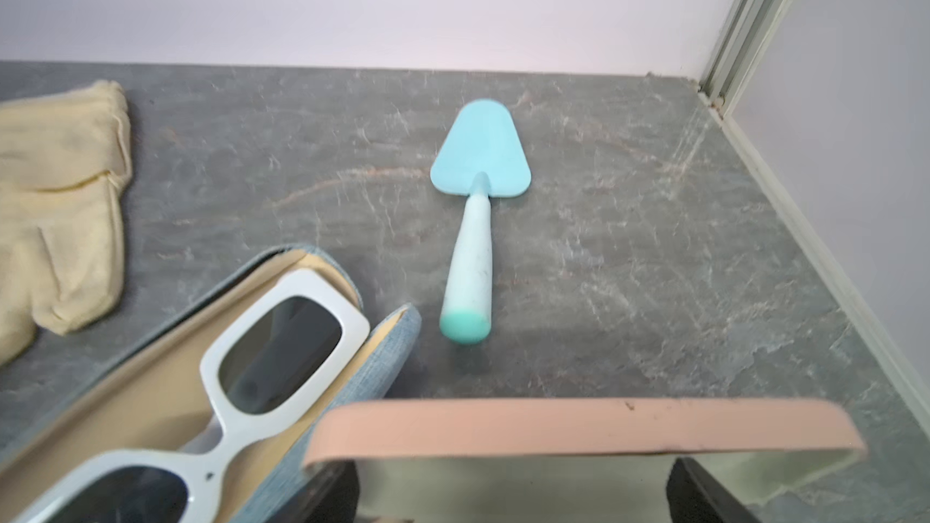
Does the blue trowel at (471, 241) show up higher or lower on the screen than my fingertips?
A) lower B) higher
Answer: B
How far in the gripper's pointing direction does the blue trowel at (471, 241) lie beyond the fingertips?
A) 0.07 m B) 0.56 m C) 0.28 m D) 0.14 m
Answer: D
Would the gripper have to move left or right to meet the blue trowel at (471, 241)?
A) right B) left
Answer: B
